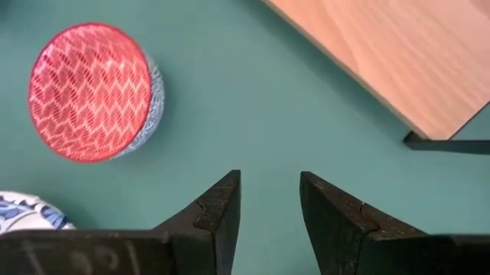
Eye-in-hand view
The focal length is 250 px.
Operator: Is the red bowl at (90,90) beyond where the jaws end up after a 36 centimetres advance along their pointing direction? Reply YES or NO.
Robot: NO.
Operator: How far do I shift left or right to line up with the red bowl at (90,90)? Spell it out.
Robot: Left eighteen centimetres.
Operator: Would the jaws have to travel up or down in the wrist-cam image to be aimed directly at the red bowl at (90,90)?
Robot: Up.
